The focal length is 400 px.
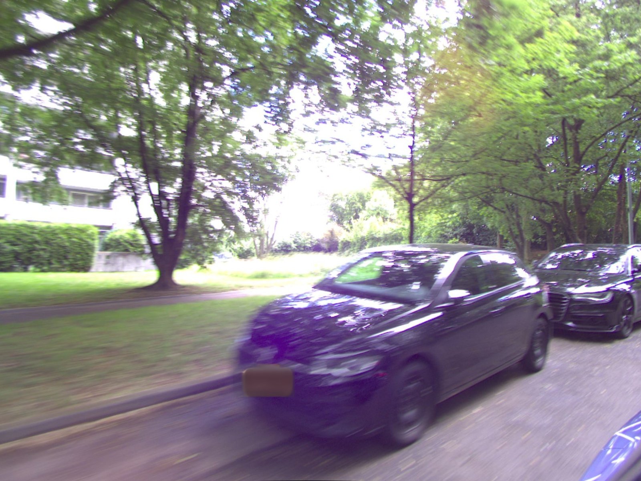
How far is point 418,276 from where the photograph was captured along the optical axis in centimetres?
487

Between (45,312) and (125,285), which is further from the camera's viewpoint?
(125,285)

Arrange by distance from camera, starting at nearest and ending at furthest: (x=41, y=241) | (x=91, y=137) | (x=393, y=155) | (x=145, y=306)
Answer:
(x=145, y=306)
(x=393, y=155)
(x=91, y=137)
(x=41, y=241)

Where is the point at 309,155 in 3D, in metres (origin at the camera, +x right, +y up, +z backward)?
(-0.35, 2.43, -11.80)

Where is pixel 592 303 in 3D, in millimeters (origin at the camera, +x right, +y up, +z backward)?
(4111, -919, -6155)

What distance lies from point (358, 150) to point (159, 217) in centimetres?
700

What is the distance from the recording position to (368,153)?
10477 millimetres

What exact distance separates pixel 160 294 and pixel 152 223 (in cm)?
399

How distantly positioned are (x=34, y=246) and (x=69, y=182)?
1043 centimetres

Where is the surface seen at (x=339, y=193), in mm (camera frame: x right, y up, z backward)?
(3397, 8353, -72529)

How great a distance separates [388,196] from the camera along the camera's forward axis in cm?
1391

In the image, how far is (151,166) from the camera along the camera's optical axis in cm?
1218

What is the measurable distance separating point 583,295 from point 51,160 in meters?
16.8

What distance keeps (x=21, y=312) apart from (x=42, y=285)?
17.9 ft

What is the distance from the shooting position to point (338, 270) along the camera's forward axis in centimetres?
446

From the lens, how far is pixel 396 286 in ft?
16.6

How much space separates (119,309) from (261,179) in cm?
705

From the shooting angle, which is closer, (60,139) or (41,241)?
(60,139)

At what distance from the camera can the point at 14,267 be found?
2026 centimetres

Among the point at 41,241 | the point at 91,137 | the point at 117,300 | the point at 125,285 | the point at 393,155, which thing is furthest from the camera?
the point at 41,241

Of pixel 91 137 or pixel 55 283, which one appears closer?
pixel 91 137

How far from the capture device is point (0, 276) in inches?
651

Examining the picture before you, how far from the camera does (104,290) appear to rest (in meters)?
12.2
